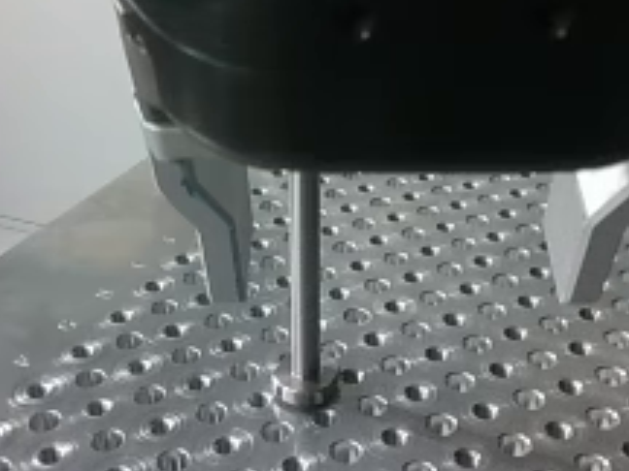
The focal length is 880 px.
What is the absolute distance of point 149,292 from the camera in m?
0.30

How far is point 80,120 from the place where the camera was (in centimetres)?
155.1

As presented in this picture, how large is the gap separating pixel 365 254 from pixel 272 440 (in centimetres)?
10.1

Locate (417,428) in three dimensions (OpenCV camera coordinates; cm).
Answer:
(2.8, 5.3, 24.2)

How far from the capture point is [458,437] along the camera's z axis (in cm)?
23.8

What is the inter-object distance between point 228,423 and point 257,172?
16.1 centimetres

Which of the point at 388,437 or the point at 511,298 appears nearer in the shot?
the point at 388,437

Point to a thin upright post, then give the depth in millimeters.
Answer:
[304,280], 236 millimeters

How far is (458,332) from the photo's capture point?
0.921ft

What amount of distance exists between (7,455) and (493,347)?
0.14m

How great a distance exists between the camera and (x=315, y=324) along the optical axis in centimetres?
24.5

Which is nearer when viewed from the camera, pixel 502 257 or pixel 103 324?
pixel 103 324

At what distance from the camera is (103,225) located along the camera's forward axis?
0.34 metres

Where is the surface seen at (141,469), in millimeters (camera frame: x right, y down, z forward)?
(-44, 60, 229)

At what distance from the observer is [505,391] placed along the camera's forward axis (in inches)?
10.05

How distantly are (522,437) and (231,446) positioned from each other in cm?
7.9

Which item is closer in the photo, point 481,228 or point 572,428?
point 572,428

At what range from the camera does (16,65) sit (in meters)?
1.54
